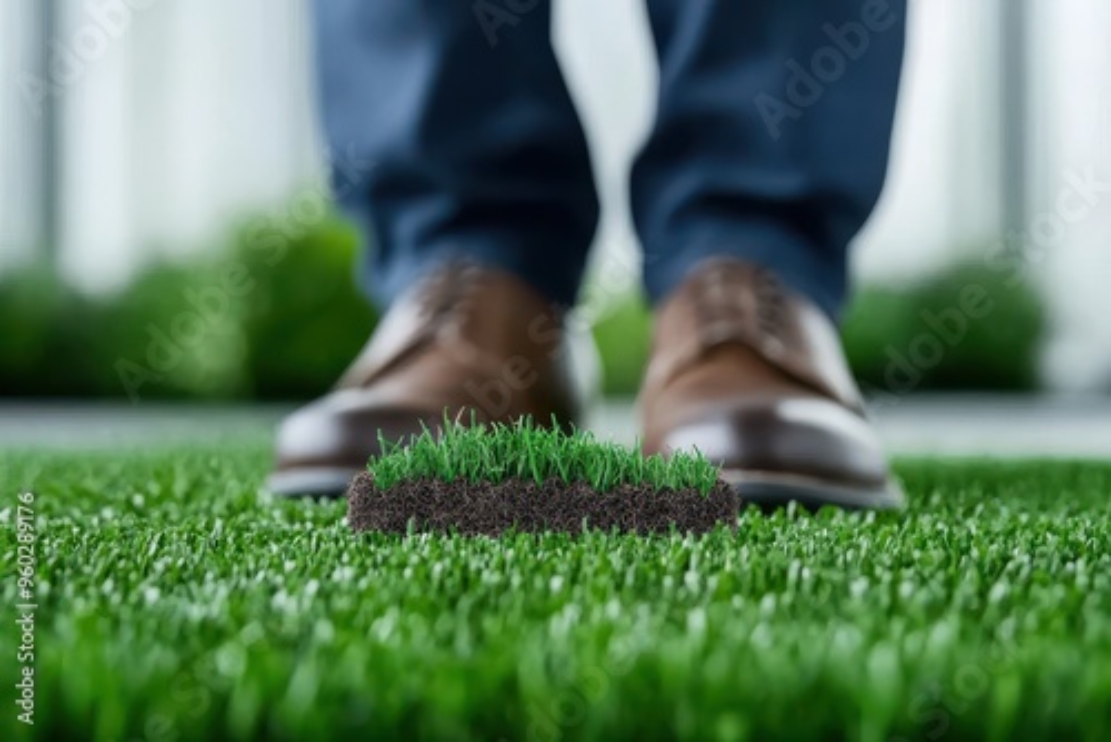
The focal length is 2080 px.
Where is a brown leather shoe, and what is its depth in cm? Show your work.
Pixel: (432, 376)
Edges: (267, 483), (558, 312)
Apparent span = √((558 - 267)² + (483 - 312)²) = 338 px
Actual span ≈ 14.8 cm
Depth = focal length · actual span / apparent span = 2080 · 14.8 / 338 = 91.1 cm
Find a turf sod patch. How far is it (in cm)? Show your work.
Pixel: (534, 485)
Edges: (352, 485), (734, 494)
Apparent span = √((734 - 352)² + (494 - 485)²) = 382 px
Actual span ≈ 13.3 cm
Depth = focal length · actual span / apparent span = 2080 · 13.3 / 382 = 72.4 cm
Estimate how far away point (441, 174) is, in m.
0.96
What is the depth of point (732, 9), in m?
0.91
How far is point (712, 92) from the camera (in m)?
0.92
